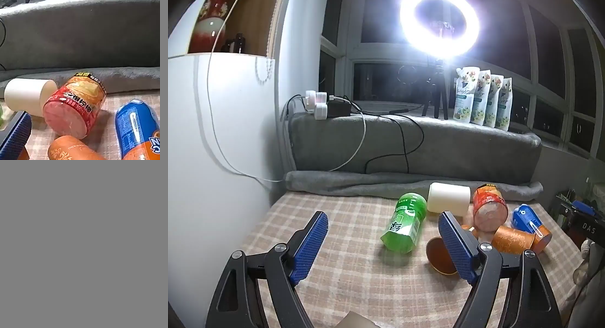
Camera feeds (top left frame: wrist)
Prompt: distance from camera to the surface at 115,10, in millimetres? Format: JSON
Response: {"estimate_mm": 351}

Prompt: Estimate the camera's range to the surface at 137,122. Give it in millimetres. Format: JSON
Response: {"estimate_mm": 227}

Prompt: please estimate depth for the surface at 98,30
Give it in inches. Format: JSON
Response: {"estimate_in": 14.8}

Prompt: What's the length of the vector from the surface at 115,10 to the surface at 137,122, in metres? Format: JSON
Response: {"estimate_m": 0.233}

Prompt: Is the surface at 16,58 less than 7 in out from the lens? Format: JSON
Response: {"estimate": false}

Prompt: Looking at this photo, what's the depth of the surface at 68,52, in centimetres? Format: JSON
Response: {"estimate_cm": 40.7}

